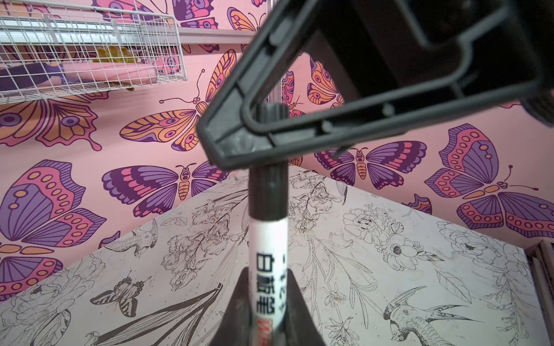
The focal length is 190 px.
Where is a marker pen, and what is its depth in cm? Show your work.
Position in the image: (272, 306)
Opposite edges: (249, 253), (286, 253)
Apparent size = 286 - 249 = 37 px
Real size ≈ 1.3 cm
Distance = focal length * real size / apparent size = 190 * 1.3 / 37 = 6.7 cm
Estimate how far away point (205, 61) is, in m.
0.526
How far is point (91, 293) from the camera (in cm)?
35.5
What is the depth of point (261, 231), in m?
0.063
